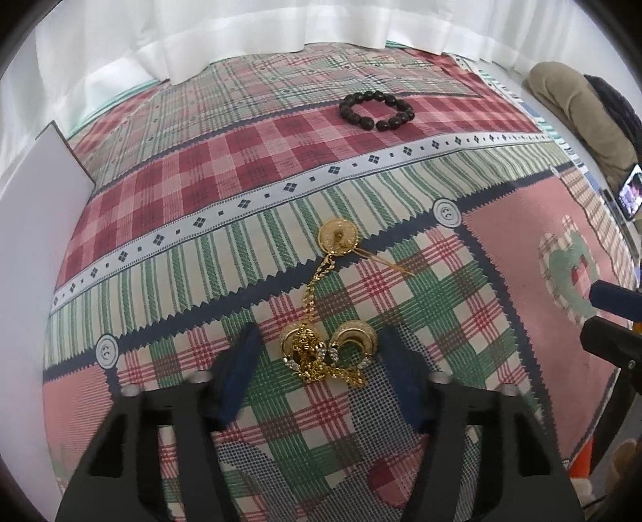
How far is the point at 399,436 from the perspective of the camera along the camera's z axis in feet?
0.315

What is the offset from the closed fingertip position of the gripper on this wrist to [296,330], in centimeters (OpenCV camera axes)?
(-1.0, -0.5, -1.7)

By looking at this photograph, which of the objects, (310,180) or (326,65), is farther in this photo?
(326,65)

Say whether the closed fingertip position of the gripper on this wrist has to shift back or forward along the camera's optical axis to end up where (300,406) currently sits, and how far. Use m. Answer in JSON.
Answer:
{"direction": "back", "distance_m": 0.026}

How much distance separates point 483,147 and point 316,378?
25.5cm

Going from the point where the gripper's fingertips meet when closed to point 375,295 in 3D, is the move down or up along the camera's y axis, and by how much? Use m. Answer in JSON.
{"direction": "up", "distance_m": 0.019}

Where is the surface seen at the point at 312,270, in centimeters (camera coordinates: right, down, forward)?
(-0.3, 0.2, 13.4)

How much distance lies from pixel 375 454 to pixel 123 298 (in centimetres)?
17.3

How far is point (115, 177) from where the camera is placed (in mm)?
175

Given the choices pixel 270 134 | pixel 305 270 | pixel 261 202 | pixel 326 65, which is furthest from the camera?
pixel 326 65

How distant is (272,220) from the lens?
148 mm

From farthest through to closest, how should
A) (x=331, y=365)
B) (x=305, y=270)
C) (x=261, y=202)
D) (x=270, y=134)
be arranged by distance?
1. (x=270, y=134)
2. (x=261, y=202)
3. (x=305, y=270)
4. (x=331, y=365)

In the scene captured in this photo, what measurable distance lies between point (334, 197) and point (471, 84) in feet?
1.302

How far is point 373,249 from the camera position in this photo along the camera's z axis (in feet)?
0.454

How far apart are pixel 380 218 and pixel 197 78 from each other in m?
0.363

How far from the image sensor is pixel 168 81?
27.8cm

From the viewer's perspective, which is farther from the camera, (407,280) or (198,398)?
(407,280)

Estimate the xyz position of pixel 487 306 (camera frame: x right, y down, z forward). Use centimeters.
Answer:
(10.1, 2.4, 12.2)

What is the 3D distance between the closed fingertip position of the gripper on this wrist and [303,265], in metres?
0.036

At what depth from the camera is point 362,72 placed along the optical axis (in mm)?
255

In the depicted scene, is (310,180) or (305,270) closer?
(305,270)

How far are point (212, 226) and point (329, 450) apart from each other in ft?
0.474

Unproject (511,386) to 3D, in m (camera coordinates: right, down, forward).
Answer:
(0.070, 0.044, 0.061)

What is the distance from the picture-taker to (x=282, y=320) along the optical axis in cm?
12.3

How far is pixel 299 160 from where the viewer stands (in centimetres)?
17.2

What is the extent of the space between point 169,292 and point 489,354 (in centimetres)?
19.0

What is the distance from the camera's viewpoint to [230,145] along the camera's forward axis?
182mm
